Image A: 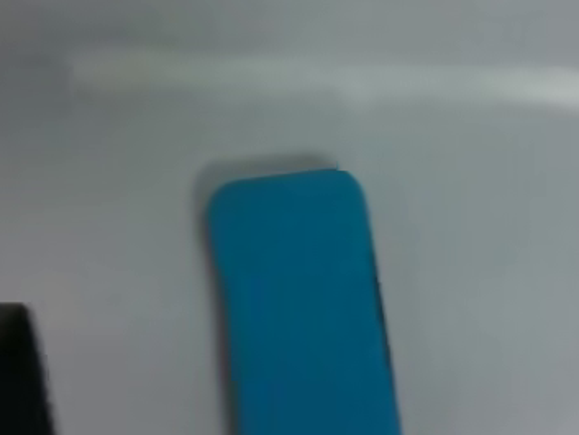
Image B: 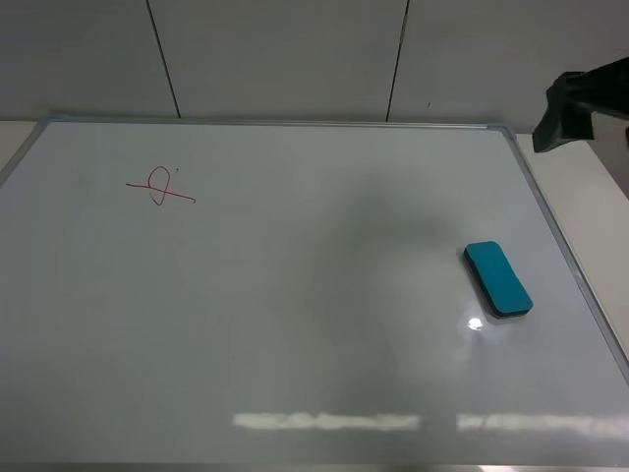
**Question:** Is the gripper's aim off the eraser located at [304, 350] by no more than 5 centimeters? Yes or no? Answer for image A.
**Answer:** No.

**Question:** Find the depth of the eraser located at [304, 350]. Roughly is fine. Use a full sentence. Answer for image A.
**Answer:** The distance between the camera and the eraser located at [304, 350] comes out to 31 centimeters.

